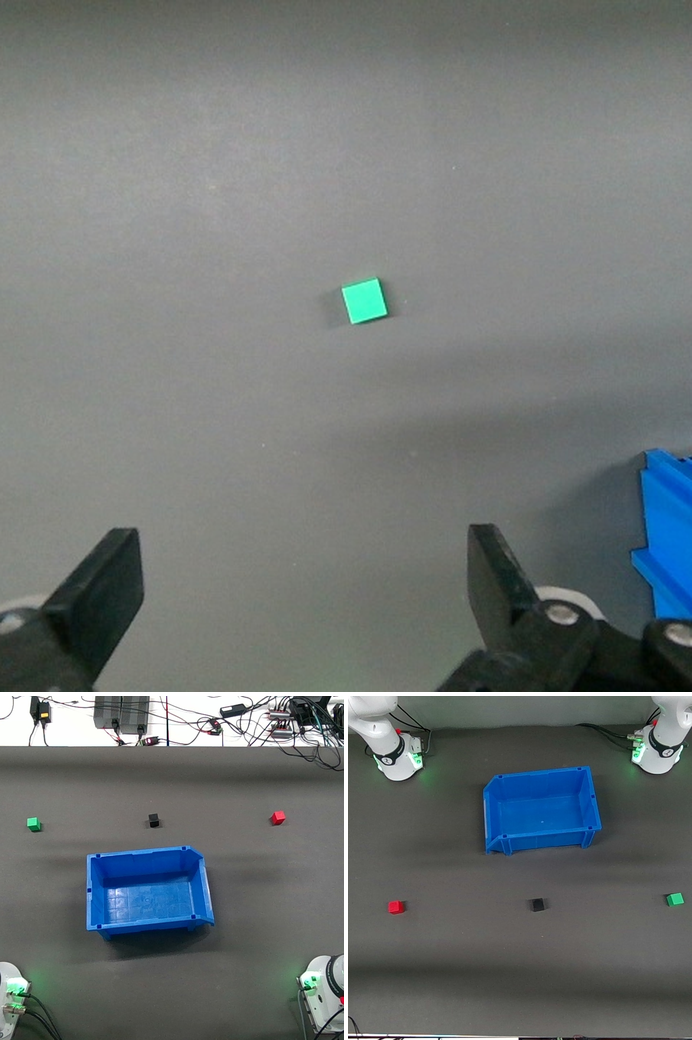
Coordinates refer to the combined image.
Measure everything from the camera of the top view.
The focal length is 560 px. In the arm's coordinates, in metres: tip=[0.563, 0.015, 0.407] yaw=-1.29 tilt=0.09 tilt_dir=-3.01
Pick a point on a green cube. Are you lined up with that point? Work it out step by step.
Green cube: pixel (364, 302)
Going straight down, the gripper lands at: (336, 342)
Gap right in the picture ~ 0.028 m
Gap up in the picture ~ 0.042 m
Picture right, in the arm's axes = (cos(yaw), sin(yaw)) = (cos(-1.29), sin(-1.29)) = (0.277, -0.961)
Picture up, in the arm's axes = (-sin(yaw), cos(yaw)) = (0.961, 0.277)
Move = gap right * picture right + gap up * picture up = 0.028 * (0.277, -0.961) + 0.042 * (0.961, 0.277) = (0.048, -0.015) m
New position = tip + move = (0.563, 0.015) + (0.048, -0.015) = (0.611, 0.000) m
Length of the move = sqrt(0.048**2 + (-0.015)**2) = 0.050 m
Lined up (within 0.02 m)? 0.050 >= 0.02, so no
